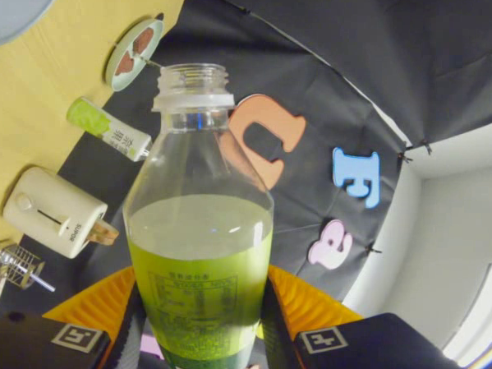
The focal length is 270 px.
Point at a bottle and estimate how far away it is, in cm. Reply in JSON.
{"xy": [197, 208], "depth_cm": 9.6}
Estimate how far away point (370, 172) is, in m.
1.114
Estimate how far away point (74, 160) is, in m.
0.716
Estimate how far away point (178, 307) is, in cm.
9.7
